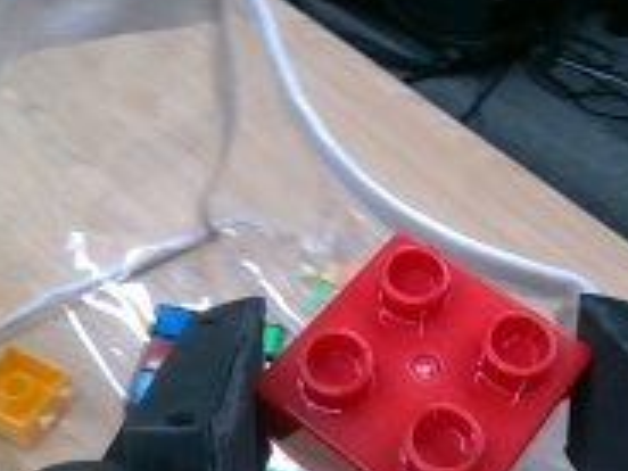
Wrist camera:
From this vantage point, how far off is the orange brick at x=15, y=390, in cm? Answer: ~32.5cm
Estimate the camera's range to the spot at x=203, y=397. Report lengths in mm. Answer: ~73mm
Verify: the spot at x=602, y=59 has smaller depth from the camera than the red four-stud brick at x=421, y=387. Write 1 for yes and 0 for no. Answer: 0
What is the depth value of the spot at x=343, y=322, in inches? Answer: ~3.6in
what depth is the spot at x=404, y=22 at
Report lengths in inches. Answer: ~70.7in
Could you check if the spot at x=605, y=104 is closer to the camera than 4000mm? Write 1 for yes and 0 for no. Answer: 1
